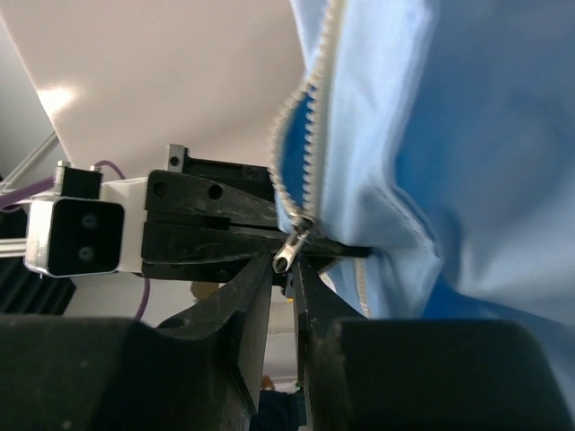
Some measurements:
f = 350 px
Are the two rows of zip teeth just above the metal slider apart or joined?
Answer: They are apart, so the zip is open there.
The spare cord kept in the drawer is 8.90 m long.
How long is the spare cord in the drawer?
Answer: The spare cord is 8.90 m long.
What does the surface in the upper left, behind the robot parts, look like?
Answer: It is a plain, smooth, pale surface.
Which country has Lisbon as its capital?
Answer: Lisbon is the capital of Portugal.
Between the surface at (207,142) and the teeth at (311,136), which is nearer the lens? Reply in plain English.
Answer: The teeth at (311,136) is closer to the camera.
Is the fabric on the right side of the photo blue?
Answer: Yes, the fabric on the right is blue.
